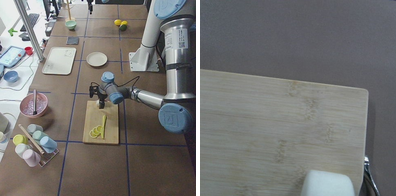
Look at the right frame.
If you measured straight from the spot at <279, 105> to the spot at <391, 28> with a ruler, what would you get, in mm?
142 mm
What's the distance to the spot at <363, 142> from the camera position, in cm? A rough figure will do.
16 cm
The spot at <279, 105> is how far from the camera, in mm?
169 mm
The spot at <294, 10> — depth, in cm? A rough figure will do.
20 cm
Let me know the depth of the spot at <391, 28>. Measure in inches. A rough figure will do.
8 in
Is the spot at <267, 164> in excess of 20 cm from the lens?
no
